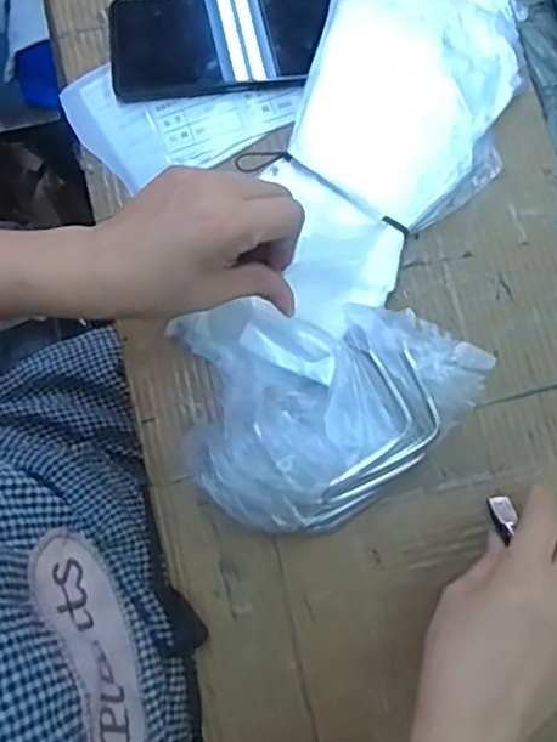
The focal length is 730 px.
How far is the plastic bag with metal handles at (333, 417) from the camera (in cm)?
44.6
